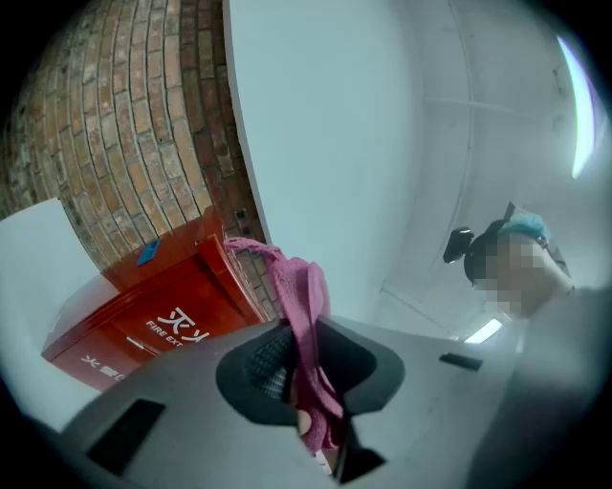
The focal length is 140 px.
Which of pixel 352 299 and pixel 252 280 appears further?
pixel 352 299

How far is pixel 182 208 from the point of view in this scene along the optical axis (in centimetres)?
40.8

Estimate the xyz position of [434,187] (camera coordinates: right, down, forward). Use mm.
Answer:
(1392, -624, 1169)

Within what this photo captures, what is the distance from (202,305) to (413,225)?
2075 mm

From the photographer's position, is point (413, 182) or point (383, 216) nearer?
point (383, 216)

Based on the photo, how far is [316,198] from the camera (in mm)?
566

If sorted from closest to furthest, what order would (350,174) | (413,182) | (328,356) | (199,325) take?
(328,356), (199,325), (350,174), (413,182)

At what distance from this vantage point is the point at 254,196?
0.483 m

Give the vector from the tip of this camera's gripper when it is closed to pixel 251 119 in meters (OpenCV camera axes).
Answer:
(-0.153, -0.402, 0.199)

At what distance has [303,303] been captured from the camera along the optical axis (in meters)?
0.099

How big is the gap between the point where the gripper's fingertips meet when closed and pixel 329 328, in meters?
0.029

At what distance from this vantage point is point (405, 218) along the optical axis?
4.601ft

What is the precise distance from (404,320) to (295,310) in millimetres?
2767

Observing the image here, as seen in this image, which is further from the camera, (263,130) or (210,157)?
(210,157)

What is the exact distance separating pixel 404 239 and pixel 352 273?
1.209 m

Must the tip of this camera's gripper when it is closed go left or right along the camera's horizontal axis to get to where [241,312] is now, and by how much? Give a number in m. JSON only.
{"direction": "left", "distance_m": 0.120}

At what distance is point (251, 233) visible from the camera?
2.022 feet

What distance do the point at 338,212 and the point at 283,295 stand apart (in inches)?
25.34

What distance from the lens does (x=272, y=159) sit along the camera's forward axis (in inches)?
15.61

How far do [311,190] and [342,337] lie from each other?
53.4cm

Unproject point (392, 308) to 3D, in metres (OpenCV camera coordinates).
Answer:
(1.476, 1.067, 2.085)

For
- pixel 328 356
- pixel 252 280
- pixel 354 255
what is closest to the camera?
pixel 328 356

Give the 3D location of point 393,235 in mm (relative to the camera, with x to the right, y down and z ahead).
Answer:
(907, -105, 1332)

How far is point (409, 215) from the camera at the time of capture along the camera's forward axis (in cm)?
146.8

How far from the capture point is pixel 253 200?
0.559m

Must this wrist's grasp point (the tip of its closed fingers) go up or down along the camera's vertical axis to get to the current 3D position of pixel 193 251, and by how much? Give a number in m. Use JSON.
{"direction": "up", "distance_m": 0.046}

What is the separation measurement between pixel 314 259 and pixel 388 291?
6.013 feet
